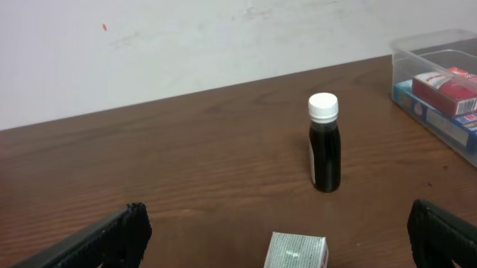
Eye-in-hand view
If the image were mirrored left-to-right, which side would the white cap near (323, 100) be on relative to the red pack, left or right?
=> right
From the camera's view, would pushing the red pack on its right side make it slide toward the white cap near (323, 100)?
=> yes
